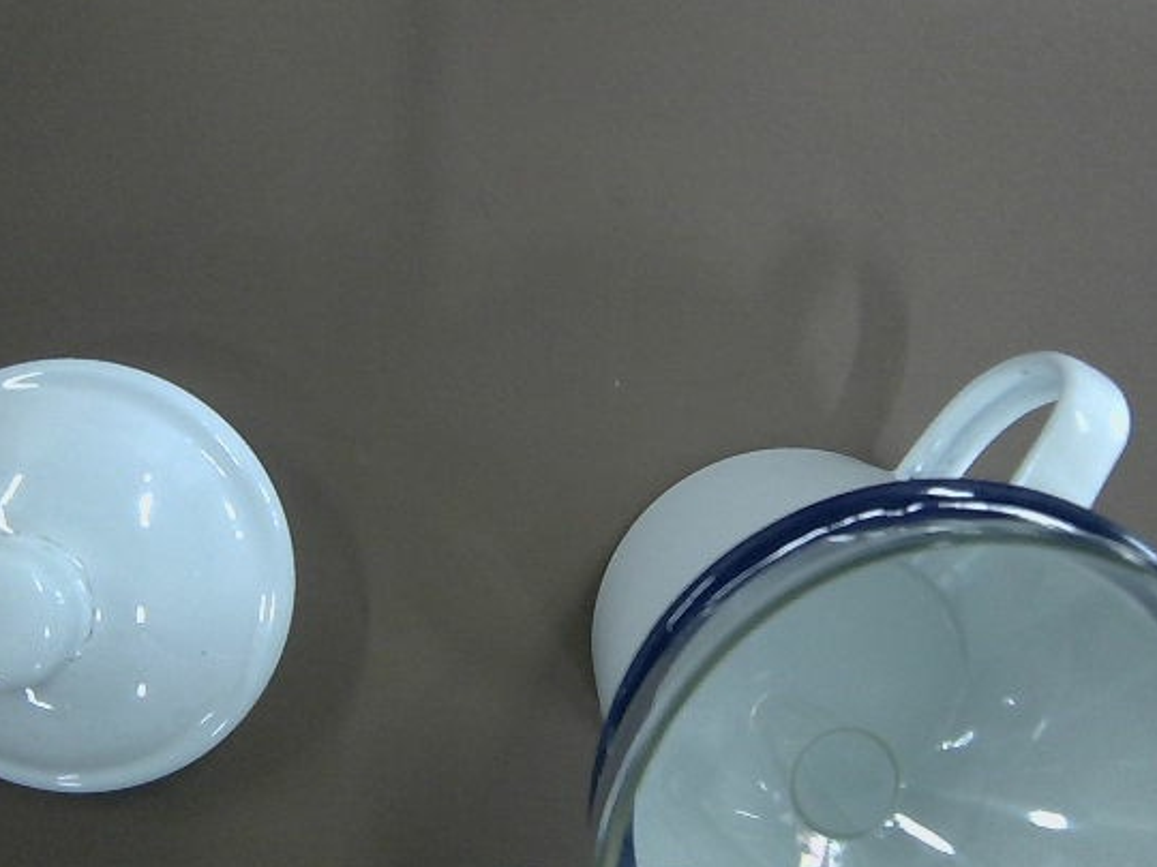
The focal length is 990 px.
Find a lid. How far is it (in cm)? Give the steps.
Location: (78, 555)
Edges: (74, 360), (74, 791)
Size in pixels = 791 - 360 = 431 px
Real size ≈ 10.5 cm
Depth = focal length * real size / size in pixels = 990 * 10.5 / 431 = 24.1 cm
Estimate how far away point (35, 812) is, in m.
0.262
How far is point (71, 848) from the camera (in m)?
0.263
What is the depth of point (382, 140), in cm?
24.9
